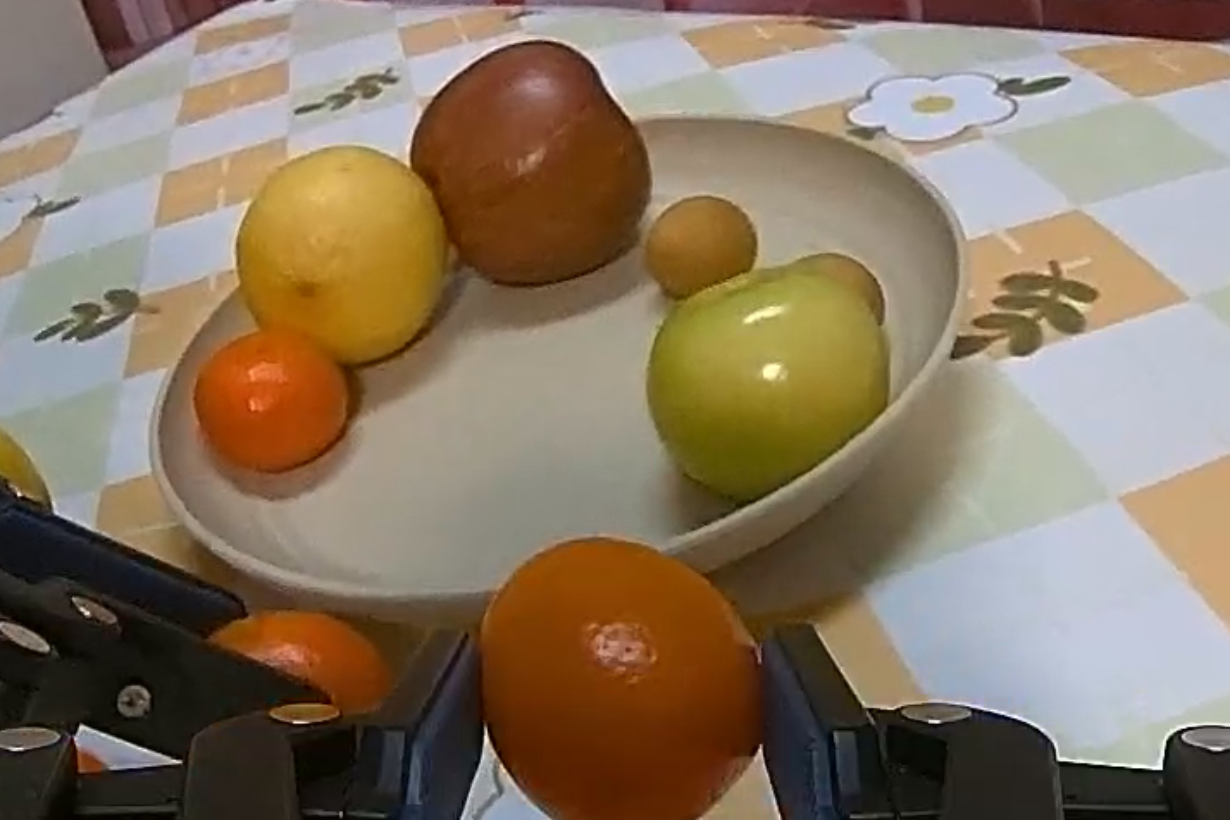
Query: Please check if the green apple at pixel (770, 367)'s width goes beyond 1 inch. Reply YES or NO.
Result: YES
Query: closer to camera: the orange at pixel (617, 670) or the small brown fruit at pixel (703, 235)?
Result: That's the orange.
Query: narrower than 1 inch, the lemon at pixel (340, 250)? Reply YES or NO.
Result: NO
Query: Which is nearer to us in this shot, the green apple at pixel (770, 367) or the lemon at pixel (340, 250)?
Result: The nearer one is the green apple.
